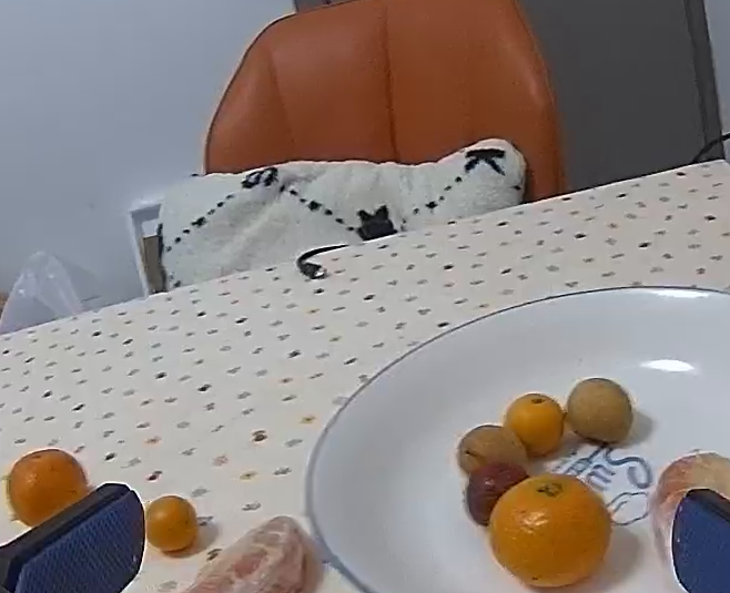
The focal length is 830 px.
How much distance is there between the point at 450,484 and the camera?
0.32m

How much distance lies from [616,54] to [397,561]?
167.2 centimetres

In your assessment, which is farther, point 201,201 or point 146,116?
point 146,116

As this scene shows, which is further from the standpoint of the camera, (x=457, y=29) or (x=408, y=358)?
(x=457, y=29)

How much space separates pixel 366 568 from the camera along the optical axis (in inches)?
9.96

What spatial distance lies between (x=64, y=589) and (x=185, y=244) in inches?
36.39

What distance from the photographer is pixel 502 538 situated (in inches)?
10.01

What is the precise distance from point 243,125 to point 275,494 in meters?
0.78

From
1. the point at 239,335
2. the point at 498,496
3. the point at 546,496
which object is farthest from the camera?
the point at 239,335

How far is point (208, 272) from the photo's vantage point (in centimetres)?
98.4

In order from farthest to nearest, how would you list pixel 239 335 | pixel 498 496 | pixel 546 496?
pixel 239 335
pixel 498 496
pixel 546 496

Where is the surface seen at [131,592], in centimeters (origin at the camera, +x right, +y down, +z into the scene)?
(-9.7, 12.1, 31.7)

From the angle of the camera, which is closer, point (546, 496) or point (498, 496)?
point (546, 496)

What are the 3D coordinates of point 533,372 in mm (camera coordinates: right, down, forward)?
(74, 34, 358)

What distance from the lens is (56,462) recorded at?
36.5 centimetres

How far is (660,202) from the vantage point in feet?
1.80

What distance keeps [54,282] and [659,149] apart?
1.38 metres

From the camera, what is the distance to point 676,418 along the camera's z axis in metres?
0.32

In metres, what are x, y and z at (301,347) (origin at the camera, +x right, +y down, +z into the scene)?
(-0.038, 0.030, 0.487)

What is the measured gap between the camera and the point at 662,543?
24.6 centimetres

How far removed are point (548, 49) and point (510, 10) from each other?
866 mm

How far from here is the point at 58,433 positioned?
46.5cm

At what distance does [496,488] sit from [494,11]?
0.77 meters
